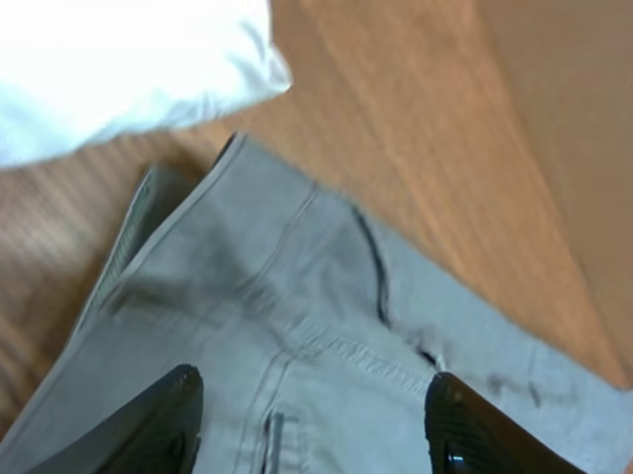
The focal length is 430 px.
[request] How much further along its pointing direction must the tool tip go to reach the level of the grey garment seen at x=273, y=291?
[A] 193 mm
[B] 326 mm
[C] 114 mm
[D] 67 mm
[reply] C
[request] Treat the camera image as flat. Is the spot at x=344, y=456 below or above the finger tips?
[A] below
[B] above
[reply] A
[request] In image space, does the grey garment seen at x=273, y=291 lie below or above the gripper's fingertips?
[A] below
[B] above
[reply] B
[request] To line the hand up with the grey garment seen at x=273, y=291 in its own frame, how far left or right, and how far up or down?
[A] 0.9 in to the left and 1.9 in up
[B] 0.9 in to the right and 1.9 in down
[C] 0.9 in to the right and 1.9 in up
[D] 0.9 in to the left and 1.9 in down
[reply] D
